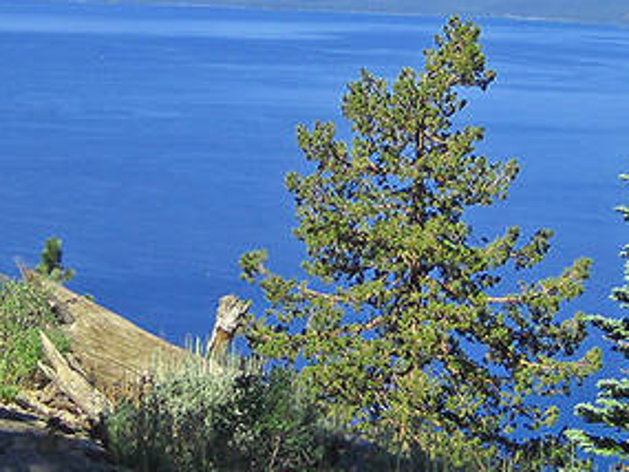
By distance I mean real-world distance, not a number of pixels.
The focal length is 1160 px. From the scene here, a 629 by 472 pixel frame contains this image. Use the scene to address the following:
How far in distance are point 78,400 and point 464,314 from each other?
45.6ft

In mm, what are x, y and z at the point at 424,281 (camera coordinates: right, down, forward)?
(2194, 893, 23848)

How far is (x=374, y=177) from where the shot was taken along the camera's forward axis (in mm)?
26721

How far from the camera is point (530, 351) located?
25213mm

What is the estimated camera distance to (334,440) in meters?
8.73

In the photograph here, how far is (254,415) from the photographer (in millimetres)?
8424

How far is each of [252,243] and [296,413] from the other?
220 feet

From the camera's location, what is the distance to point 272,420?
27.1 ft

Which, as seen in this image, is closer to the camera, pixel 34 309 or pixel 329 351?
pixel 34 309

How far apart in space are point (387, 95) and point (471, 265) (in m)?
4.10

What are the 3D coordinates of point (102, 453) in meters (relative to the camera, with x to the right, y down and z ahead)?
(-1.44, 1.47, 7.89)

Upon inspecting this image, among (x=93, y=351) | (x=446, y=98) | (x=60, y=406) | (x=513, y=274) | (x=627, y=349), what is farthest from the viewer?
(x=513, y=274)

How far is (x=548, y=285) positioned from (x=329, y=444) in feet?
54.9

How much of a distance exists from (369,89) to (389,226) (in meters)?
3.61

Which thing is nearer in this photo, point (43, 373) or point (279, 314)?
point (43, 373)

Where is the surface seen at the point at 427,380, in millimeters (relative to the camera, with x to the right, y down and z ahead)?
(2101, 2718, 22574)

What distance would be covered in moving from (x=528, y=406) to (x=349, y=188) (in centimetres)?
580

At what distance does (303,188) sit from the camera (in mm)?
24239

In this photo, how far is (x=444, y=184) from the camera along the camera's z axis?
79.1 ft

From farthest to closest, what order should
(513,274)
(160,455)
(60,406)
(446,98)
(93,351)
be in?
1. (513,274)
2. (446,98)
3. (93,351)
4. (60,406)
5. (160,455)

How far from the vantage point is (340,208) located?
24243 mm

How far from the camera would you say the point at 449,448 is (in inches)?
702

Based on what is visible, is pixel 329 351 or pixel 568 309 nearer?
pixel 329 351
